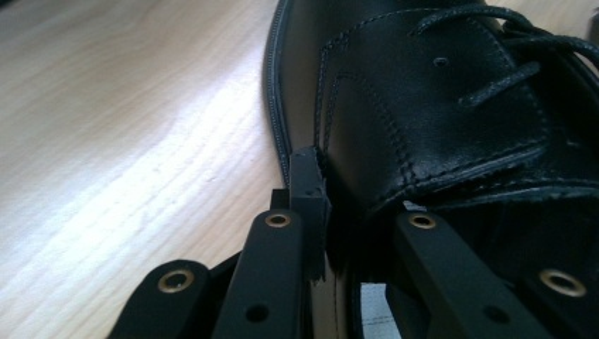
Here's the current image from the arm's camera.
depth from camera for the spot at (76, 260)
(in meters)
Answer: Its depth is about 0.137 meters.
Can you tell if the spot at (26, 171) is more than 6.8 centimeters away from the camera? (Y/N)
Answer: Y
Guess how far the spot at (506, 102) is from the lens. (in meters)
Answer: That's 0.082 meters.
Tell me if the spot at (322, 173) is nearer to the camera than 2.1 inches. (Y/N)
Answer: N
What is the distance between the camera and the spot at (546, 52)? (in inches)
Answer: 3.8 inches.
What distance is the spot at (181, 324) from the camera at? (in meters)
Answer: Roughly 0.050 meters.
